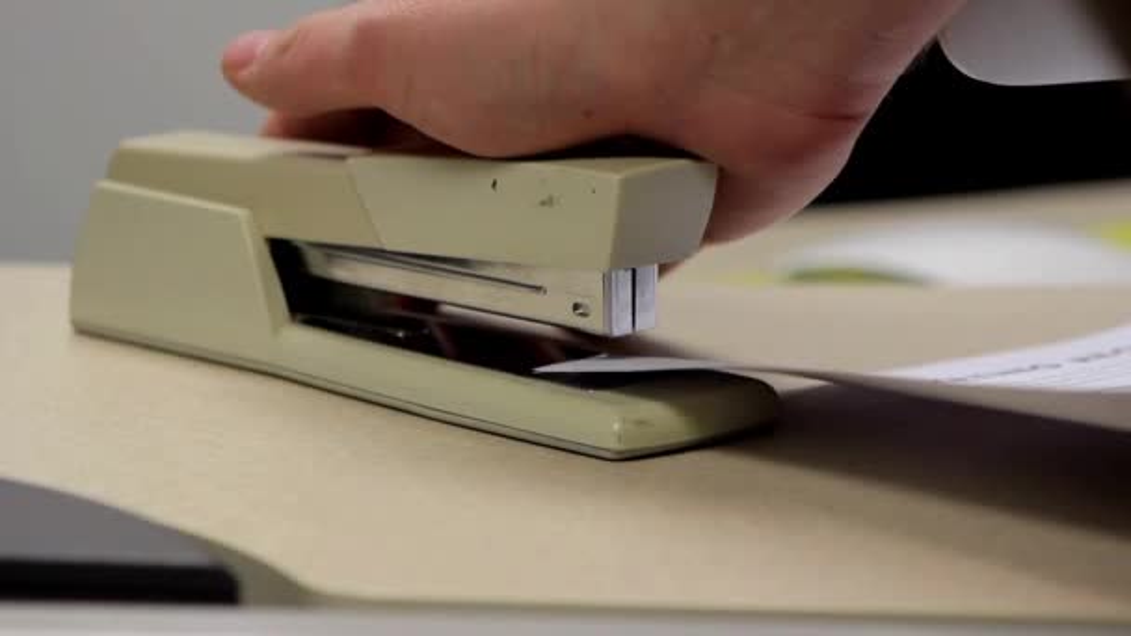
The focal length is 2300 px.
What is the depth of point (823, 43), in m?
0.486
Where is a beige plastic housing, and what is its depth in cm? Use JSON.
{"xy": [294, 190], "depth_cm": 56.1}
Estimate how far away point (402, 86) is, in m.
0.538
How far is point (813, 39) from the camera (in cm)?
48.6
